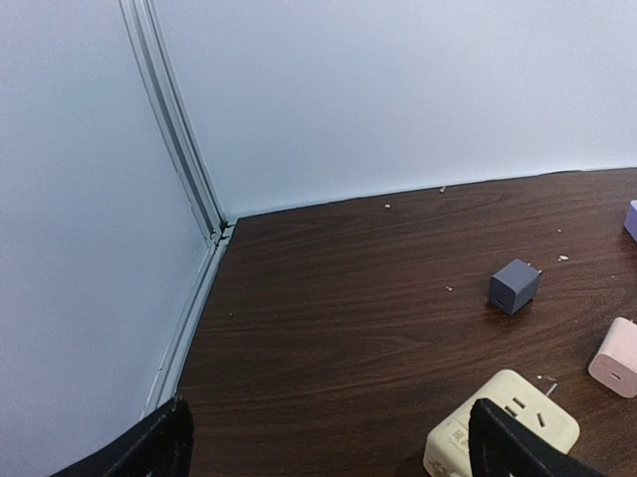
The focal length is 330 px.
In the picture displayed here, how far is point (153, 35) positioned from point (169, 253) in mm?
281

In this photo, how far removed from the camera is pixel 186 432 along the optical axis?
8.8cm

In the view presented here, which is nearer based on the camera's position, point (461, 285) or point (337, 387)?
point (337, 387)

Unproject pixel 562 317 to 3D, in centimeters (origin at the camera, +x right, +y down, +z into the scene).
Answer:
(19.1, 5.6, 22.2)

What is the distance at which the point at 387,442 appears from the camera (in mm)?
182

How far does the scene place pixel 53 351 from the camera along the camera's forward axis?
6.98 inches

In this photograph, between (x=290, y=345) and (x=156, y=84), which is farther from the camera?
(x=156, y=84)

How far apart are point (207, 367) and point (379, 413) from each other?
0.146 m

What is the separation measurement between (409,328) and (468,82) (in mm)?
323

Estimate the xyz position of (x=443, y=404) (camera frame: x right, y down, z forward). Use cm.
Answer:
(7.6, 10.3, 19.4)

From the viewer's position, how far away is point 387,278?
0.998 ft

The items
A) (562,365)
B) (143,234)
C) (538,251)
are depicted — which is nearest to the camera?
(562,365)

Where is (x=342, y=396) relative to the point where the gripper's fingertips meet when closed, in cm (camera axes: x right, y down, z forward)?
(0.9, 4.9, 12.3)

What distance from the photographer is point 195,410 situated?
0.728 feet

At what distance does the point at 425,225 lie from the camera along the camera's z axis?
0.361 m

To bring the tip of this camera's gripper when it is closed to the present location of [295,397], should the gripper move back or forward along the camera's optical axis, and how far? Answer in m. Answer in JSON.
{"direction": "forward", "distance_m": 0.128}

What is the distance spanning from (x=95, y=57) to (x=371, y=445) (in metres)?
0.420

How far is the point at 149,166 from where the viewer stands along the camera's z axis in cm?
35.0

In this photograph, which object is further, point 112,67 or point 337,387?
point 112,67

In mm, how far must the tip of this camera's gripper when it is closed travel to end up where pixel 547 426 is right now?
106

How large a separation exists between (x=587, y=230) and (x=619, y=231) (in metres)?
0.046

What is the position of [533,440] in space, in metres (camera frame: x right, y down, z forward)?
(0.051, 0.047, 0.062)

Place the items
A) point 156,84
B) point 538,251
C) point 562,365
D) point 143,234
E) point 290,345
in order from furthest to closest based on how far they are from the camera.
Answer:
point 156,84 → point 143,234 → point 538,251 → point 290,345 → point 562,365

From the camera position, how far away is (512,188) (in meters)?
0.391

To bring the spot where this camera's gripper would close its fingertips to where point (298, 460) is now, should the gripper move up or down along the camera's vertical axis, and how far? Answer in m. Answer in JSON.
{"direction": "down", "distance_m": 0.081}

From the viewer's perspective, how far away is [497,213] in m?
0.352

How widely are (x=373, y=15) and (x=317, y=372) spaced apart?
38.6 cm
